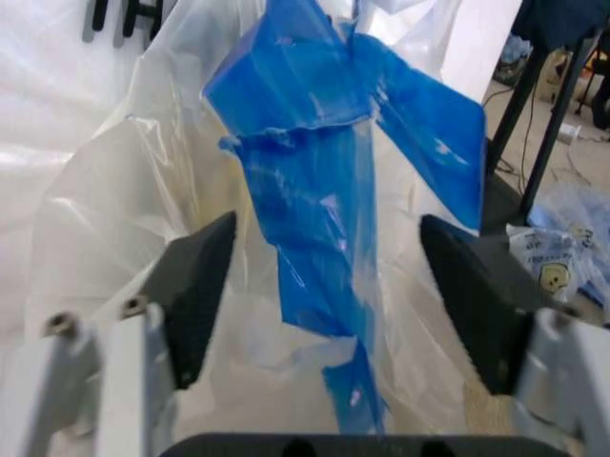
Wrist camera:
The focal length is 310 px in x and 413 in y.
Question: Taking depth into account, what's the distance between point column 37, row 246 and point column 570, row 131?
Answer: approximately 115.3 inches

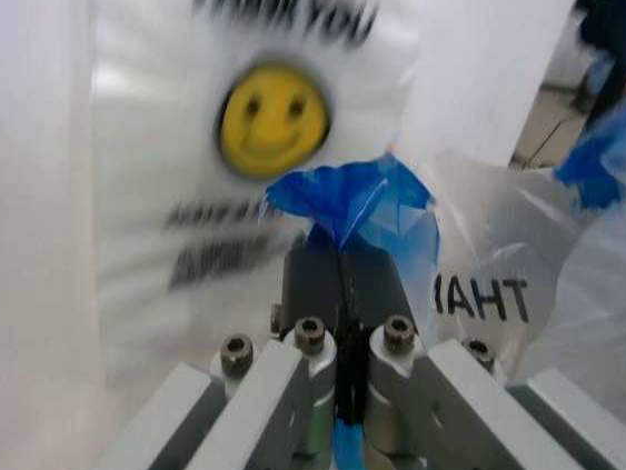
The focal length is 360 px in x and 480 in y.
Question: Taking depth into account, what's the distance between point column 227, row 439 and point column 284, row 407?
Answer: approximately 0.5 inches

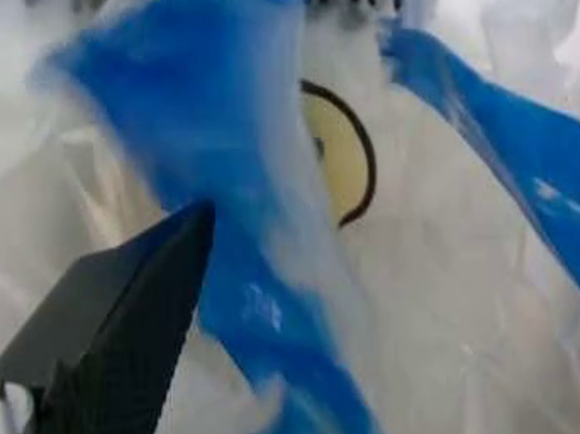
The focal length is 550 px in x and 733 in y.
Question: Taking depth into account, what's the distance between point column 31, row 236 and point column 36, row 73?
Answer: approximately 2.3 inches

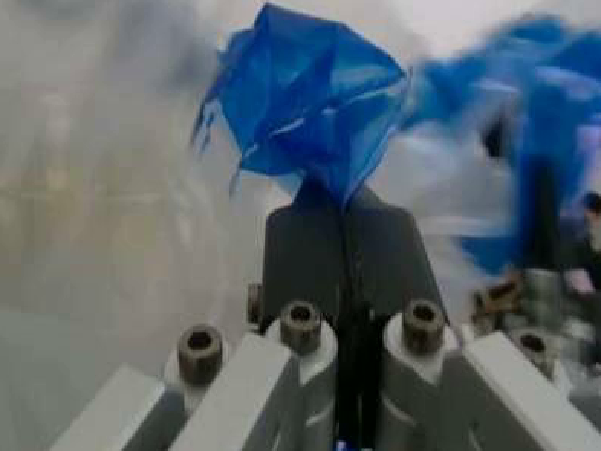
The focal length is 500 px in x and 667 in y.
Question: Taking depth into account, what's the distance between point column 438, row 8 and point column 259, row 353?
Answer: approximately 25.6 inches

